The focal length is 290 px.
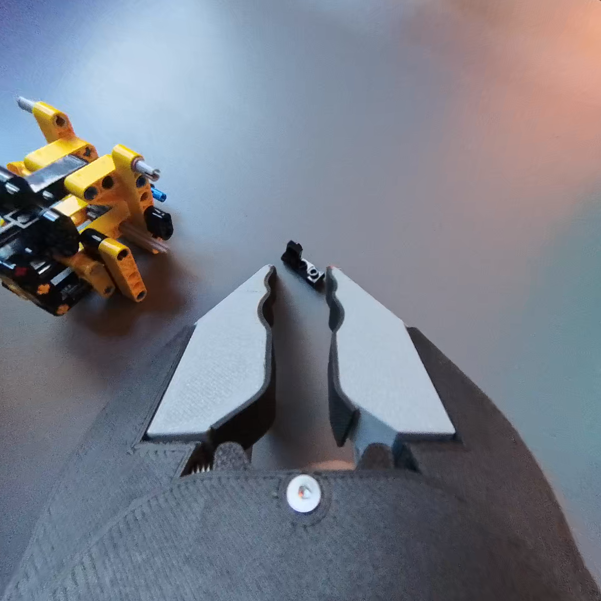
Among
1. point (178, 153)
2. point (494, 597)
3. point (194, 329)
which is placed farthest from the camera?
point (178, 153)

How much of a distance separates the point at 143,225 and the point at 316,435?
0.13 metres

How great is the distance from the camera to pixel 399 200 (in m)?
0.17

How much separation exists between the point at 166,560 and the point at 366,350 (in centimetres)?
6.3

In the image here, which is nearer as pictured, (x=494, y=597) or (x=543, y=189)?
(x=494, y=597)

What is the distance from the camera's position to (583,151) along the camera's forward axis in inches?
7.76

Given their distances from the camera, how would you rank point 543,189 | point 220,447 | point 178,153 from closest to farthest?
1. point 220,447
2. point 178,153
3. point 543,189

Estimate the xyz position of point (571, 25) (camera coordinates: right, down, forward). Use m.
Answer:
(0.217, -0.221, 0.226)

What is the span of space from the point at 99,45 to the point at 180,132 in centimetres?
8.0

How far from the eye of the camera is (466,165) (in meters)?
0.18

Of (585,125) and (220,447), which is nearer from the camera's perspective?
(220,447)

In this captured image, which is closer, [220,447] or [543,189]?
[220,447]

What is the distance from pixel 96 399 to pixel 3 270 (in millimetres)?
66

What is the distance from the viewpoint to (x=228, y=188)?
16.4 cm

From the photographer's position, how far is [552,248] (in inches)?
6.94

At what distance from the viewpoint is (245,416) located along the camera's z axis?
0.07 metres

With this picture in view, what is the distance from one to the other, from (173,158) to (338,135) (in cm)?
10.1

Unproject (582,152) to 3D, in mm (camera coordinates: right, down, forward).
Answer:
(196, -103, 197)

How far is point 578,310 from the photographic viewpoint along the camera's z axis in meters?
0.17

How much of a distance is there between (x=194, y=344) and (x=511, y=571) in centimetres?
8.2

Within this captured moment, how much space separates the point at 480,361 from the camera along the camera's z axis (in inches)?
6.10

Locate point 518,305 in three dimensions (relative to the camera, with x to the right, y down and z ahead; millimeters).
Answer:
(126, 3, 165)

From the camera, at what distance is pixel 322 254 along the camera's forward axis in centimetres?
16.0
